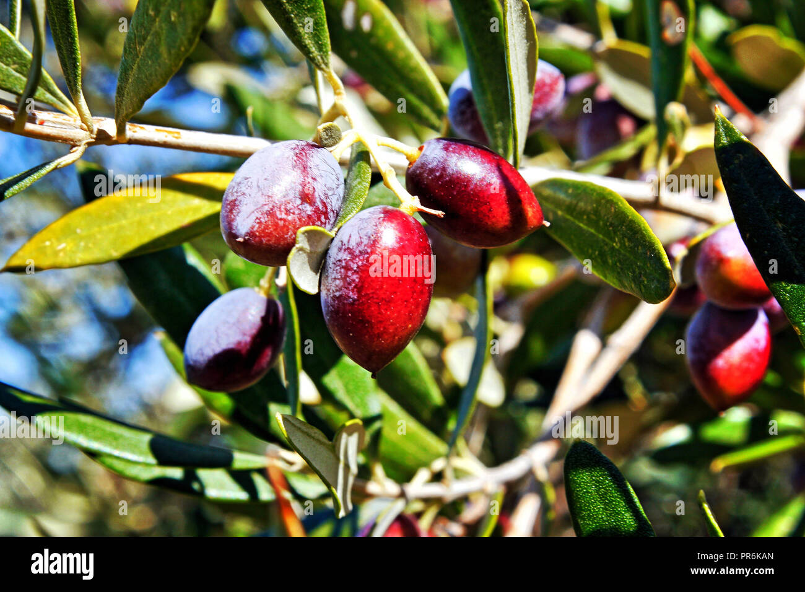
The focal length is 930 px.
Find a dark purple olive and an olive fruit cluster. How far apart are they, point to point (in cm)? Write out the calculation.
Dark purple olive: pixel (280, 200), depth ≈ 12.5 cm
Olive fruit cluster: pixel (358, 251), depth ≈ 12.1 cm
Difference in the image plane ≈ 1.3 cm
Depth difference = 12.5 - 12.1 = 0.4 cm
Distance = √(difference in the image plane² + depth difference²) = √(1.3² + 0.4²) = 1.4 cm
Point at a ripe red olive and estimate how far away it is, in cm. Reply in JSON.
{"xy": [377, 284], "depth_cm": 12.1}
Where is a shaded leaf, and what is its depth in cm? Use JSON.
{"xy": [606, 237], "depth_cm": 14.5}
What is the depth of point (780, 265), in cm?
13.6
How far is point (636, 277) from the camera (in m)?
0.138
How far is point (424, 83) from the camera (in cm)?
19.0
